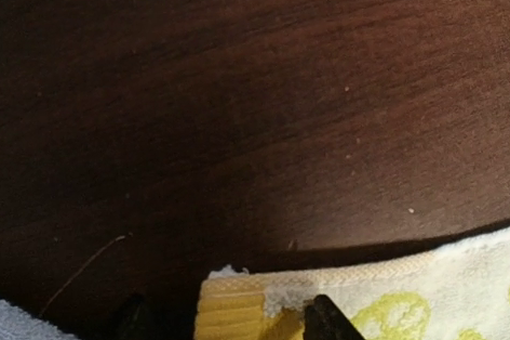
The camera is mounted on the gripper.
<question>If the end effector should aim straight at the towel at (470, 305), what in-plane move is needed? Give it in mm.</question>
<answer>Right 89 millimeters, down 15 millimeters.</answer>
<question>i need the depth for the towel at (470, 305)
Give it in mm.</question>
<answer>Roughly 100 millimeters.</answer>
